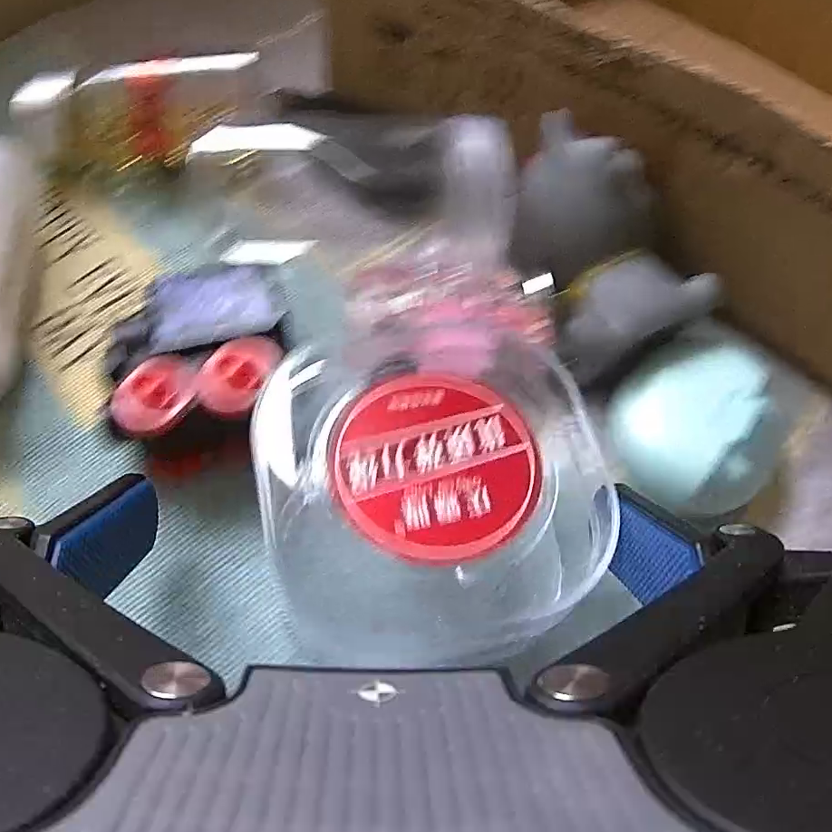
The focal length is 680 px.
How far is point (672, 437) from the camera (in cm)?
16.6
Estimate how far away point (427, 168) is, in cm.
19.4
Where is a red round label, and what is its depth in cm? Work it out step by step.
Location: (430, 496)
Edge pixels: (325, 462), (542, 478)
Span in the image = √((542 − 325)² + (478 − 462)²) = 218 px
Real span ≈ 4.0 cm
Distance from the camera = focal length × real span / span in the image = 680 × 4.0 / 218 = 12.5 cm
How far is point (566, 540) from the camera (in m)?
0.114
